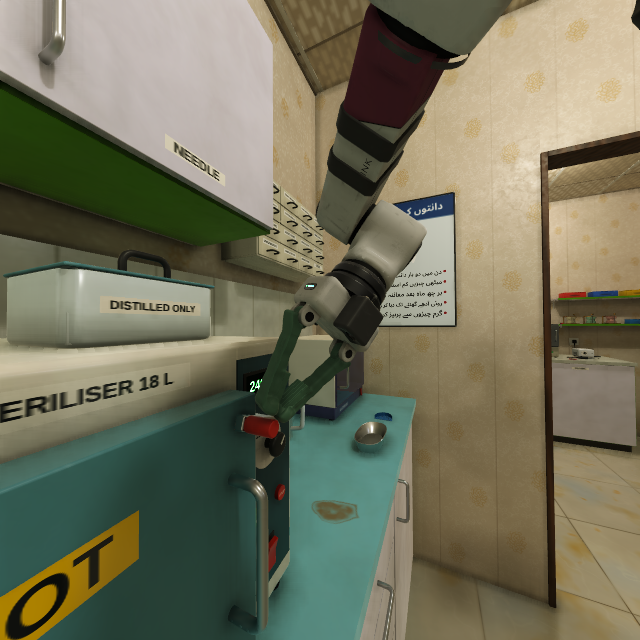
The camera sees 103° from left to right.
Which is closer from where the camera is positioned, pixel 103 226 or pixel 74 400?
pixel 74 400

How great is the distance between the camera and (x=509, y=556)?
3.965 ft

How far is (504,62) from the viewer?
123.8 centimetres

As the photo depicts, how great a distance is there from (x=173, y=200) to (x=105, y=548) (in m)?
0.549

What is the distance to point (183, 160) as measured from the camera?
1.458ft

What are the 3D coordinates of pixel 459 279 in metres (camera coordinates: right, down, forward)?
(0.717, -0.208, 1.307)

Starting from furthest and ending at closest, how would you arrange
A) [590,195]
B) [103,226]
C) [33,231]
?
1. [590,195]
2. [103,226]
3. [33,231]

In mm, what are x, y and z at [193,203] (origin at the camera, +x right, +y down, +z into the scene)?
(-261, -240, 524)

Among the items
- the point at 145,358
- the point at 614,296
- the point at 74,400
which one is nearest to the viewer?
the point at 74,400

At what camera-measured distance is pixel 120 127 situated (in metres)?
0.355

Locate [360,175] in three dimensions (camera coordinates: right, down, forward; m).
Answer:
(0.033, -0.119, 0.210)

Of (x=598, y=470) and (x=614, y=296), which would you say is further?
(x=614, y=296)

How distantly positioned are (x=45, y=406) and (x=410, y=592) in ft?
5.664

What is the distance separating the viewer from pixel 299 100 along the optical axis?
1.469 m

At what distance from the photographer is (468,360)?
4.222ft

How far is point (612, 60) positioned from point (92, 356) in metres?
2.009

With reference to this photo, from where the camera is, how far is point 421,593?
1.196m

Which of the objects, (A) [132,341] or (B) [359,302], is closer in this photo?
(B) [359,302]

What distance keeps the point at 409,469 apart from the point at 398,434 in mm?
430

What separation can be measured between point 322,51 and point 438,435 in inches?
85.65

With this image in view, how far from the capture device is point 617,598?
116.9cm

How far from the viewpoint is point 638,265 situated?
2.830 m

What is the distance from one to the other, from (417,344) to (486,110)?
1219 millimetres
